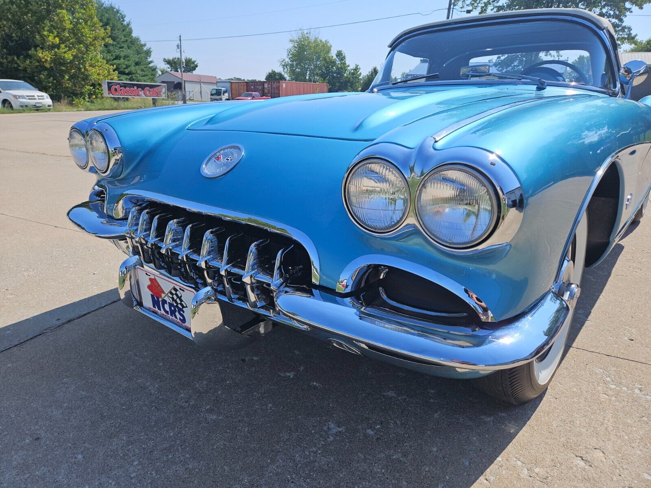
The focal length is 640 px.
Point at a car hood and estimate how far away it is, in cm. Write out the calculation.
Position in the image: (363, 111)
Endpoints: (191, 127), (543, 96)
Apparent size = √((543 - 191)² + (127 - 96)²) = 353 px
Physical size ≈ 128.7 cm
Depth = focal length · physical size / apparent size = 640 · 128.7 / 353 = 233.3 cm
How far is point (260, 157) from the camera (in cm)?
211.3
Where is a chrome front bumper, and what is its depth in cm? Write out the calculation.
Position in the image: (357, 323)
Endpoints: (68, 214), (537, 354)
Apparent size = √((537 - 68)² + (354 - 214)²) = 489 px
Physical size ≈ 135.4 cm
Depth = focal length · physical size / apparent size = 640 · 135.4 / 489 = 177.2 cm
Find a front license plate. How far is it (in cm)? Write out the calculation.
Position in the image: (165, 297)
Endpoints: (135, 269), (189, 318)
Apparent size = √((189 - 135)² + (318 - 269)²) = 73 px
Physical size ≈ 25.4 cm
Depth = focal length · physical size / apparent size = 640 · 25.4 / 73 = 222.7 cm
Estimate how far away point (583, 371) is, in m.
2.342
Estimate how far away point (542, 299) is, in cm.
182.8
